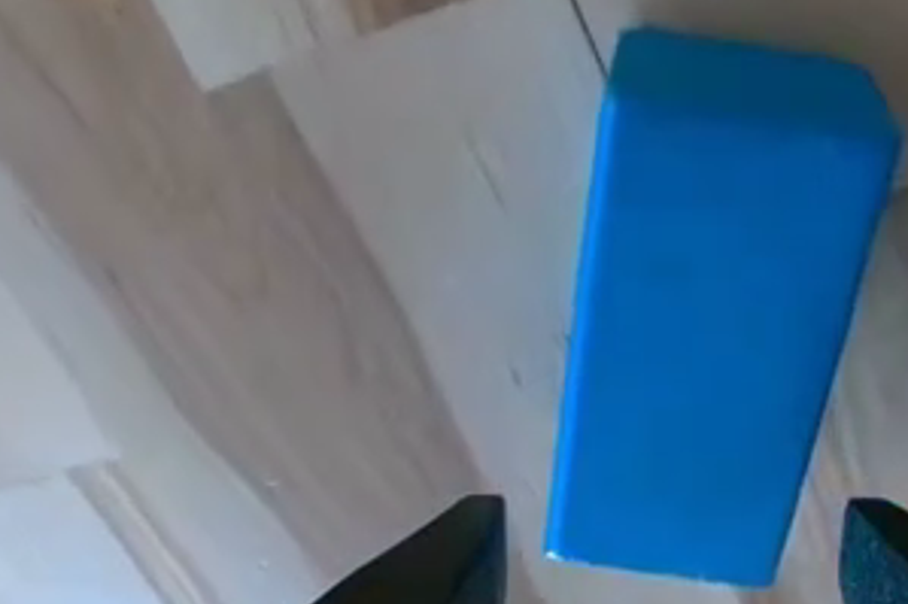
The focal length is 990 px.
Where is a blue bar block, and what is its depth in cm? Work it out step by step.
Position in the image: (748, 150)
Edge pixels: (576, 289), (846, 333)
Size in the image = sqrt((846 - 576)**2 + (333 - 289)**2) = 274 px
Actual size ~ 2.9 cm
Depth = focal length * actual size / size in the image = 990 * 2.9 / 274 = 10.5 cm
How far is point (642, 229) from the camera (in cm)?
10.0
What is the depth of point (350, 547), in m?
0.16
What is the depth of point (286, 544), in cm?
16.1
